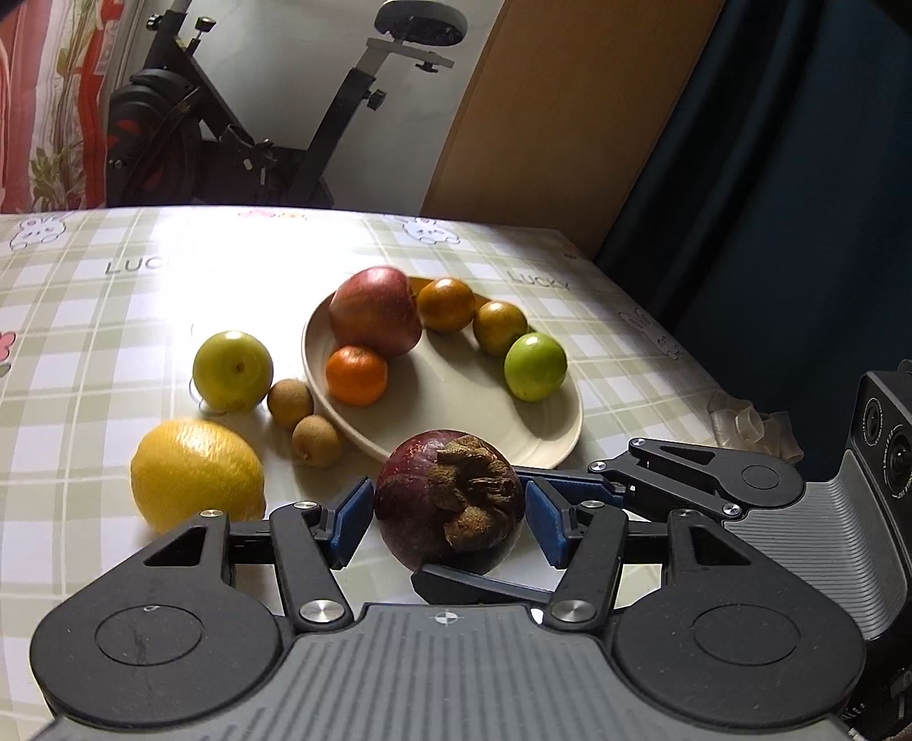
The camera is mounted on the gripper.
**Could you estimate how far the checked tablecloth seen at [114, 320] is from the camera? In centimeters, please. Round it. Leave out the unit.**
23

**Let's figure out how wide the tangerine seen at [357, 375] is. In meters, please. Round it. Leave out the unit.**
0.04

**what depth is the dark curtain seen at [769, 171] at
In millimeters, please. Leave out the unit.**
398

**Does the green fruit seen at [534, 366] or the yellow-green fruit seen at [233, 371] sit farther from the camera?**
green fruit

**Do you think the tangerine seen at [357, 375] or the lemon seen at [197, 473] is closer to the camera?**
lemon

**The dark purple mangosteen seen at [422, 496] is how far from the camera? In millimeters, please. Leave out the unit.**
129

